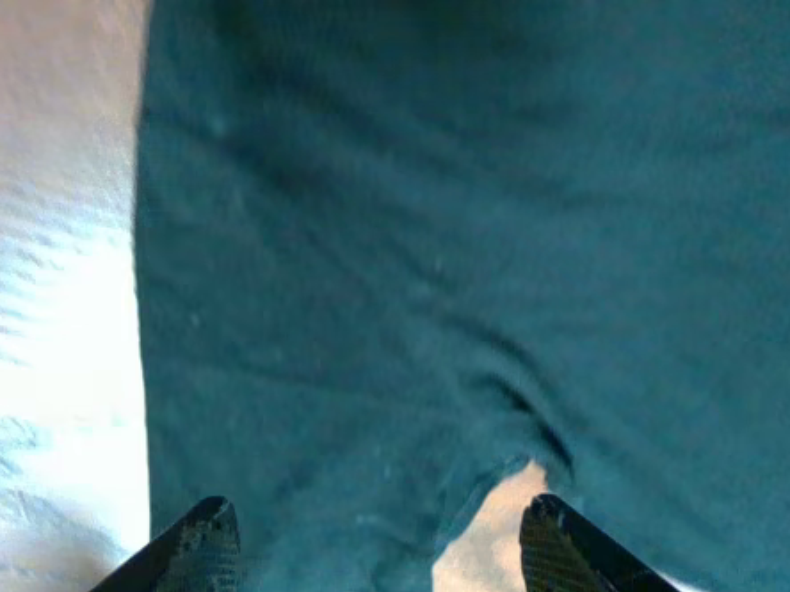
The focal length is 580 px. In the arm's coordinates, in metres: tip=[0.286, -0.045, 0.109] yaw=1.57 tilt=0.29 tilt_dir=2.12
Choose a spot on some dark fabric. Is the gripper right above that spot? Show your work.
Dark fabric: pixel (541, 230)
Where the gripper would land: (293, 313)
Error right in the image: about 0.095 m
Error up in the image: about 0.028 m
Image right, in the arm's axes = (cos(yaw), sin(yaw)) = (cos(1.57), sin(1.57)) = (0.001, 1.000)
Image up, in the arm's axes = (-sin(yaw), cos(yaw)) = (-1.000, 0.001)
Move = error right * image right + error up * image up = 0.095 * (0.001, 1.000) + 0.028 * (-1.000, 0.001) = (-0.028, 0.095) m
New position = tip + move = (0.286, -0.045) + (-0.028, 0.095) = (0.258, 0.050) m
Distance to move = sqrt((-0.028)^2 + 0.095^2) = 0.099 m
Lined up (within 0.02 m)? 0.099 >= 0.02, so no
